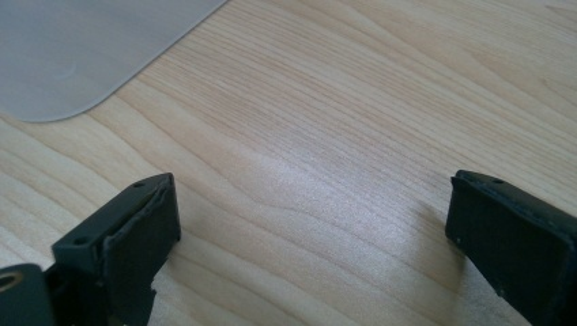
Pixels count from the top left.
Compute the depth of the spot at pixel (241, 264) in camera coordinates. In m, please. The estimated depth of the spot at pixel (241, 264) from the camera is 0.094 m.
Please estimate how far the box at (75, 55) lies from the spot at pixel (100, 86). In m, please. The distance from the box at (75, 55) to the spot at pixel (100, 86) is 0.026 m.
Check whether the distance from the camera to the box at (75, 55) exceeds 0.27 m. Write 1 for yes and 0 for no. 0
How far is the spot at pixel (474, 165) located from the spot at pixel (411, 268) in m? Straight-line distance, the spot at pixel (474, 165) to the spot at pixel (411, 268): 0.047 m.
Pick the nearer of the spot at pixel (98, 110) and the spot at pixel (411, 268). Comparing how far the spot at pixel (98, 110) and the spot at pixel (411, 268) are from the camera, the nearer is the spot at pixel (411, 268).
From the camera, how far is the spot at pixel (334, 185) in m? The spot at pixel (334, 185) is at a depth of 0.106 m.
